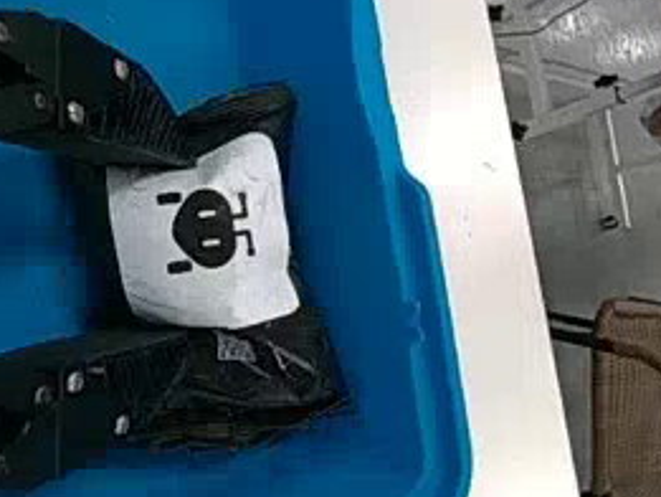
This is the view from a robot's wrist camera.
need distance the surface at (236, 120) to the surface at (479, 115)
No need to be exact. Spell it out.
one hundred eighty-three millimetres
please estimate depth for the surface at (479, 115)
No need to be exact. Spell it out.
three hundred thirty-four millimetres
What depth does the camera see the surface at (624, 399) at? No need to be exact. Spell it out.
one thousand six millimetres
